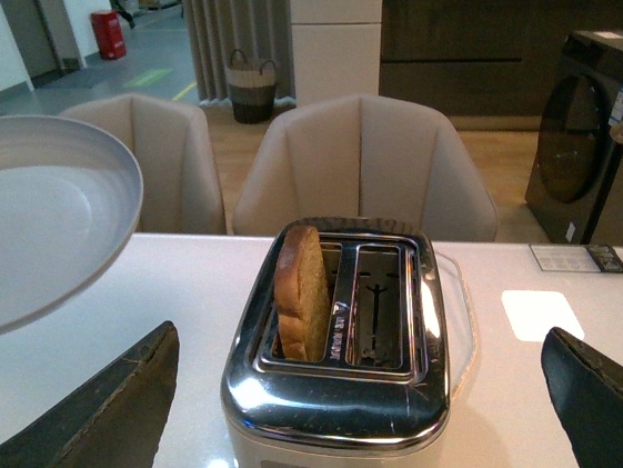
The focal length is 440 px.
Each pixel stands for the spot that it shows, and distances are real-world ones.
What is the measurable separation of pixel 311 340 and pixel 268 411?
87 millimetres

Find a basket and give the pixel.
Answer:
(250, 86)

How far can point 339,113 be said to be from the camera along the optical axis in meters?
0.906

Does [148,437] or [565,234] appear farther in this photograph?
[565,234]

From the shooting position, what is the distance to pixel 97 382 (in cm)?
7.8

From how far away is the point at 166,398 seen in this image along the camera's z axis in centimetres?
9.3

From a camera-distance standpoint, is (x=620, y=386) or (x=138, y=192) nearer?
(x=620, y=386)

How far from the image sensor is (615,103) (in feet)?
5.261

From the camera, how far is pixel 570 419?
0.088 metres

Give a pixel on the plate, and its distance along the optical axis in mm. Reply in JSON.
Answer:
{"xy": [33, 219], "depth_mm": 322}

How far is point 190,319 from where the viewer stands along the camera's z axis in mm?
625

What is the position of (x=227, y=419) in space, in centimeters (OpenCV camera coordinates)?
(-5.6, 12.3, 29.1)

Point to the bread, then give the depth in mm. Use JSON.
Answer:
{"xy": [300, 291], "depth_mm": 331}

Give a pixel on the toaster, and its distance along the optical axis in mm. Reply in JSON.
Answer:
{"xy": [341, 359], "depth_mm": 305}

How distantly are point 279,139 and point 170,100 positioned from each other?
277mm

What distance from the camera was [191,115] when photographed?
938 millimetres

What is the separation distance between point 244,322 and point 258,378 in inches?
2.36

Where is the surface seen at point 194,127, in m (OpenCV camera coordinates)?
(-0.243, -0.222, 0.931)

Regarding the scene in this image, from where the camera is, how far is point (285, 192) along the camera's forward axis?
35.21 inches

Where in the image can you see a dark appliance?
(595, 123)

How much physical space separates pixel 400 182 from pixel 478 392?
0.506 meters

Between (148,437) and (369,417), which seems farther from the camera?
(369,417)
